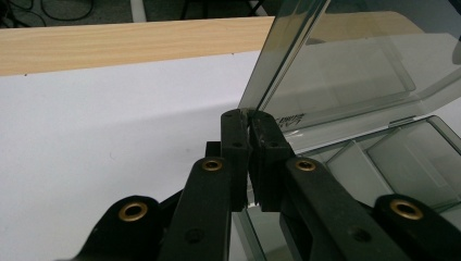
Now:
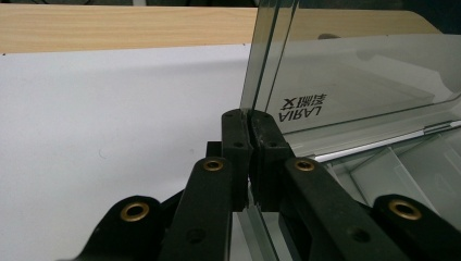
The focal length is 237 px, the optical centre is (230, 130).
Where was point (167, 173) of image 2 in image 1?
[167, 170]
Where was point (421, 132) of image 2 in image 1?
[386, 126]
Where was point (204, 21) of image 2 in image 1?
[198, 33]
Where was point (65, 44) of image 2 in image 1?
[75, 61]
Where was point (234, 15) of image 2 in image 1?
[225, 26]
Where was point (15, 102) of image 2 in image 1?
[38, 115]
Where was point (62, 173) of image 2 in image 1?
[80, 173]
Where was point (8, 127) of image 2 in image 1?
[33, 136]
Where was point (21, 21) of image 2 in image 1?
[36, 43]
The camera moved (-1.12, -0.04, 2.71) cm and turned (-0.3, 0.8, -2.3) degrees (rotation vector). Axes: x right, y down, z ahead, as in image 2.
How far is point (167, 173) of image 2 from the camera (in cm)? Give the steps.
In image 1: (167, 170)
Lens distortion: small
Corrected for the turn = (167, 170) rotated by (0.3, -0.8, 2.3) degrees = (162, 166)
Parallax in y = 166 - 173 = -7 px, too small to triangulate
Depth ≈ 15.4 cm
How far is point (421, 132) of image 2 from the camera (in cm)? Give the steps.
In image 1: (386, 126)
Lens distortion: small
Corrected for the turn = (386, 126) rotated by (0.3, -0.8, 2.3) degrees = (381, 131)
Parallax in x = 381 - 421 = -40 px
Pixels from centre = 381 - 230 = 151 px
Depth = (focal length * move right - pixels from centre * move ahead) / parallax = (237 * (-1.12) - 151 * 2.71) / (-40) = (-265.44 - 409.21) / (-40) = -674.65 / (-40) = 16.9 cm
